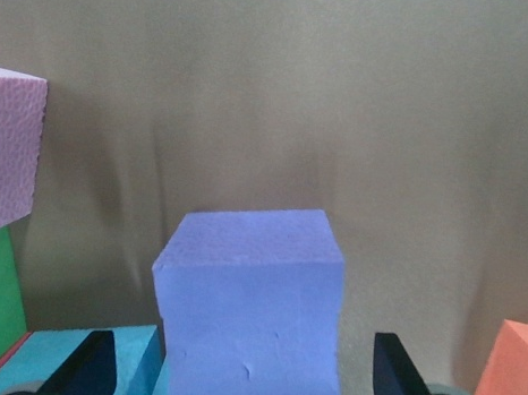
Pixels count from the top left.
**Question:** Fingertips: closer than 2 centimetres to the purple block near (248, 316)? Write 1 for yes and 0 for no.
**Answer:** 0

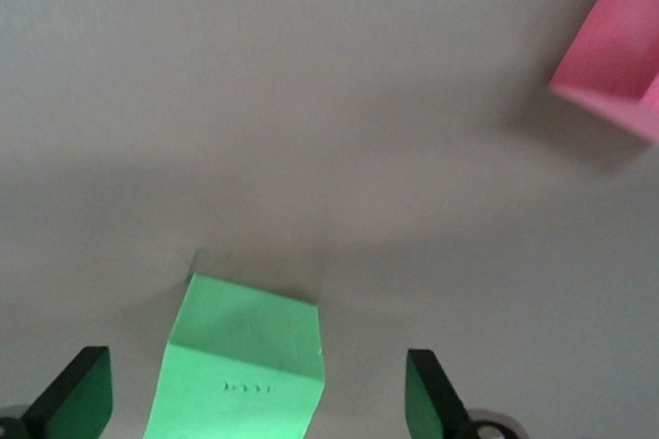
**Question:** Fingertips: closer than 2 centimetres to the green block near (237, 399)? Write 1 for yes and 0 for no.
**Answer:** 0

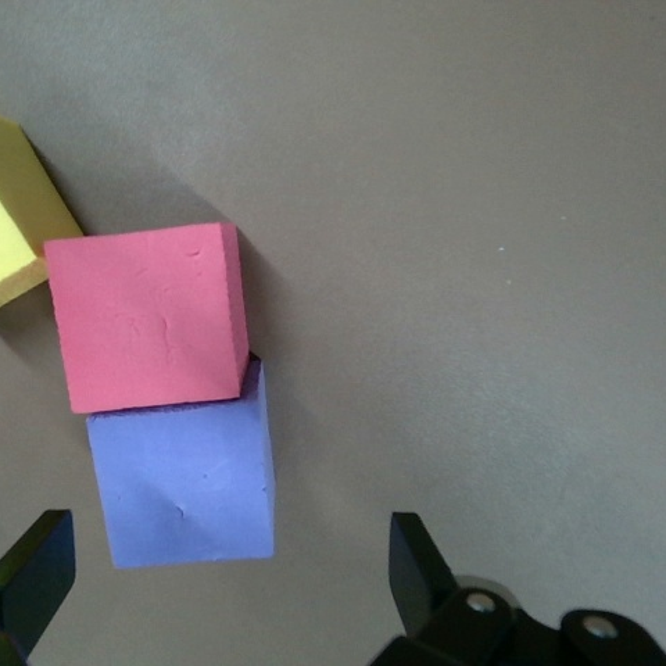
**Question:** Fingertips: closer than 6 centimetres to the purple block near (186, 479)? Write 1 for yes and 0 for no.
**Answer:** 1

